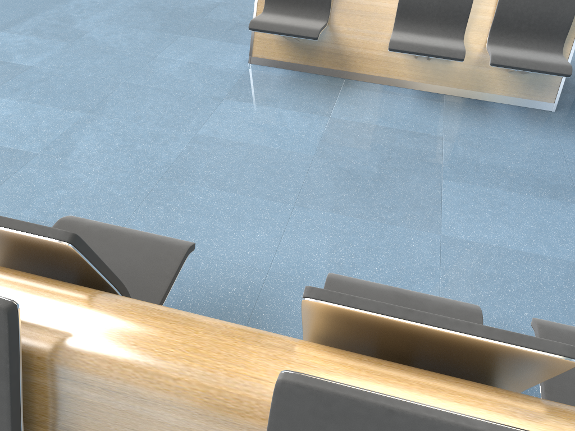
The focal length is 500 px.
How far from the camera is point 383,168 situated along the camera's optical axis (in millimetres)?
2859

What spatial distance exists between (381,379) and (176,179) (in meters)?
1.98

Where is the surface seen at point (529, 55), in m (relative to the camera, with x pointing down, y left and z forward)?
(-1.04, -1.58, 3.25)

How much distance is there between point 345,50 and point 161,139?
160cm

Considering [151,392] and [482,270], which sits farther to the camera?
[482,270]

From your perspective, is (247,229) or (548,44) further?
(548,44)

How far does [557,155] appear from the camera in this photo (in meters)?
3.08

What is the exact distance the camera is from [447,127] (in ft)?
10.7

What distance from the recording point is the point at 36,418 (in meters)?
1.01

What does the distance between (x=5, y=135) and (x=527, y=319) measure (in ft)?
9.56

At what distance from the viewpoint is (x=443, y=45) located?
3.28 meters

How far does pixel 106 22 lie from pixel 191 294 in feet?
10.9

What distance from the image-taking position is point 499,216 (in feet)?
8.44

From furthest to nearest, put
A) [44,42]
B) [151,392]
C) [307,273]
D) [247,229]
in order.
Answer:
[44,42], [247,229], [307,273], [151,392]

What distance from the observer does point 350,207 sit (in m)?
2.57

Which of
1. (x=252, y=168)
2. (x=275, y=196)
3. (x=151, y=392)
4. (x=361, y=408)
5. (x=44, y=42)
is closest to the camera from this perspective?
(x=361, y=408)

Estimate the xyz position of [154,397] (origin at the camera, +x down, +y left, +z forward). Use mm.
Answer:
(337, 247, 921)

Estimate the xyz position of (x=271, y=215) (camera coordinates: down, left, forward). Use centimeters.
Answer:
(0, 8, 248)

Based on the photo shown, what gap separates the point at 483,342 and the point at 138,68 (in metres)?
3.46

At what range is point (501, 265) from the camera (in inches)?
90.4

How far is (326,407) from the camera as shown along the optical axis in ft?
2.53

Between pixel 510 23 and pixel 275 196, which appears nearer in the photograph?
pixel 275 196

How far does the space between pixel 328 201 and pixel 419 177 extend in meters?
0.59
